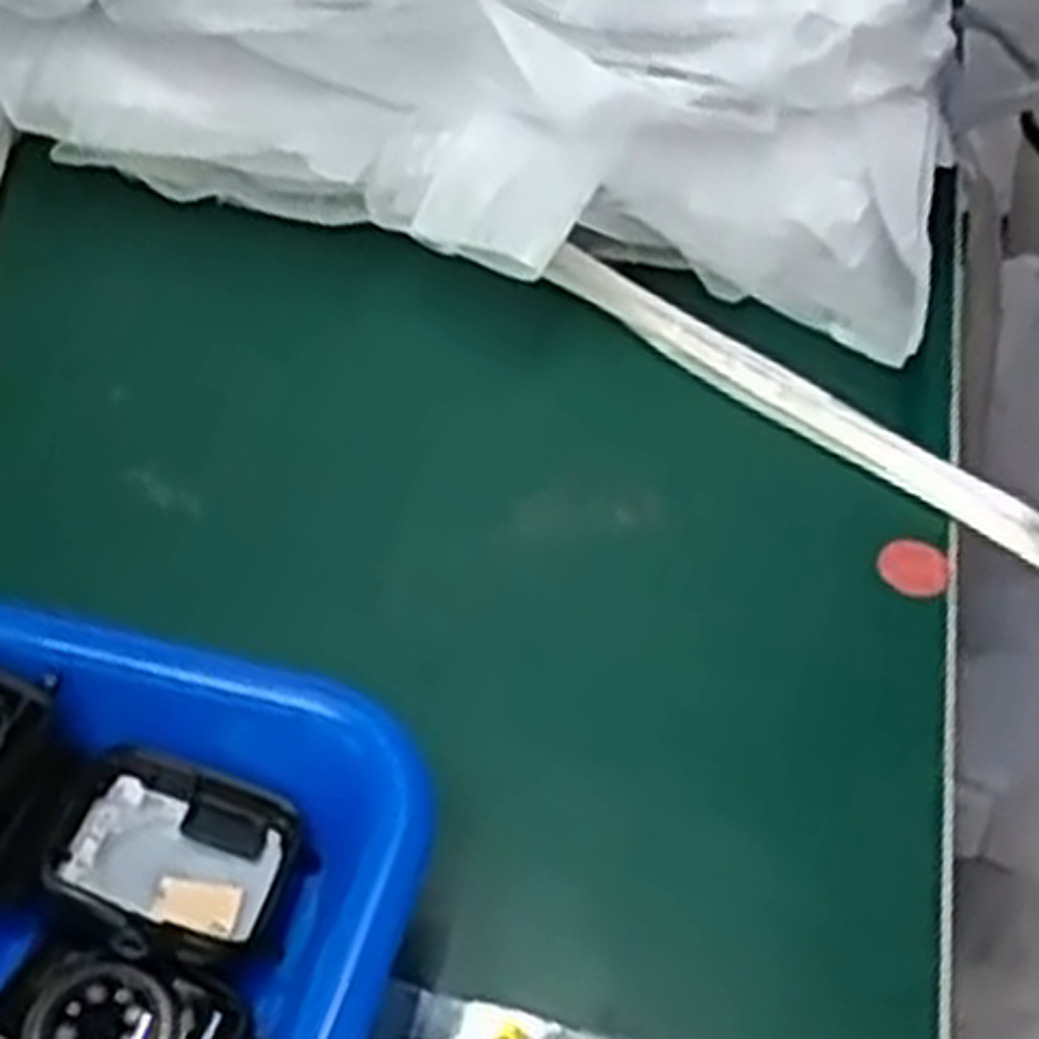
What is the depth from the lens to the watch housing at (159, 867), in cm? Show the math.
Opposite edges: (74, 803), (285, 896)
True size across the line of sight ≈ 4.2 cm
Size in pixels = √((285 − 74)² + (896 − 803)²) = 231 px
Focal length ≈ 1690 px
Depth = focal length × true size / size in pixels = 1690 × 4.2 / 231 = 30.7 cm
